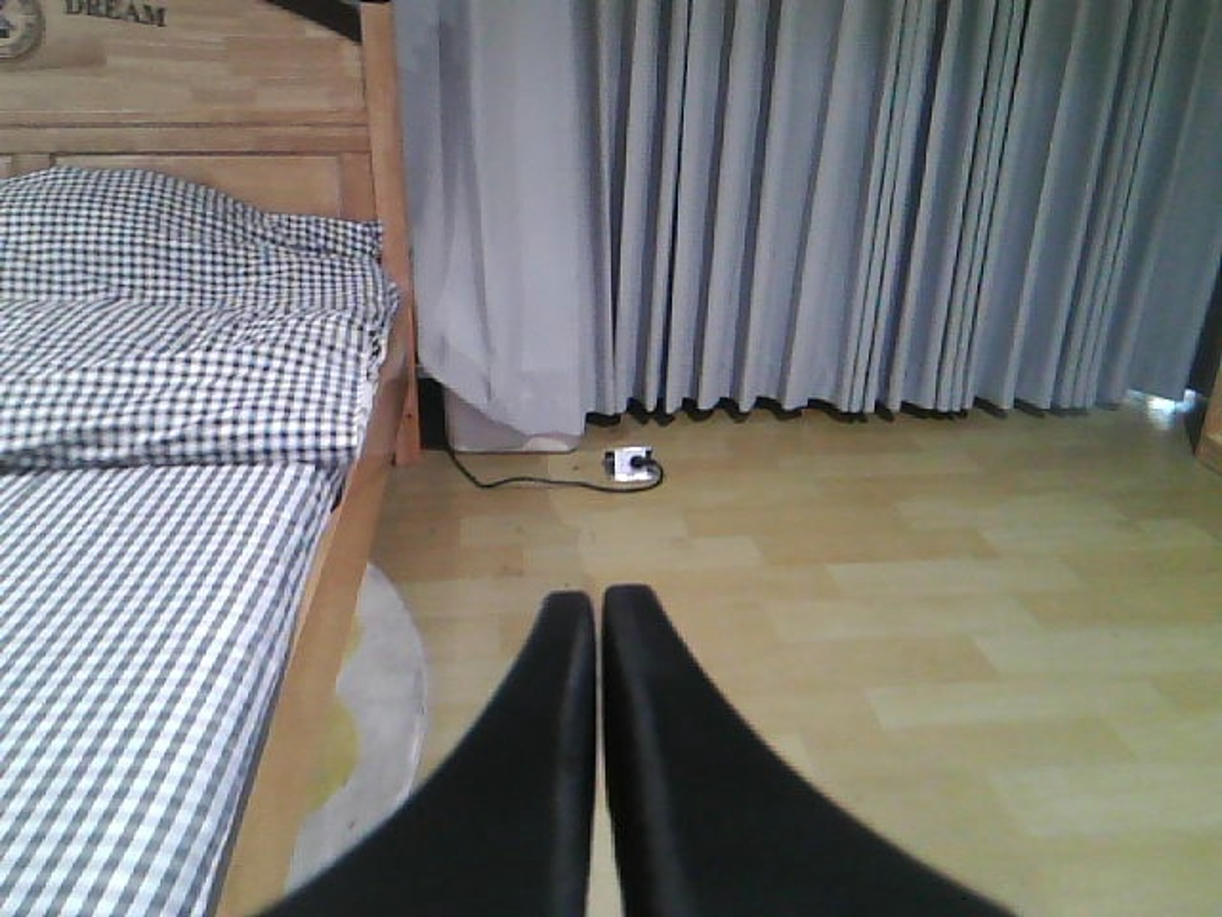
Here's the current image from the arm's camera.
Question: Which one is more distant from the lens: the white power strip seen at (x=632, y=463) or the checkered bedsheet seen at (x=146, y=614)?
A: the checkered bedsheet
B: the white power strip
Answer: B

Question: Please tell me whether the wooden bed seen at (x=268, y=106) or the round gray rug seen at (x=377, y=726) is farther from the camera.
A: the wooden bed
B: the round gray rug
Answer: A

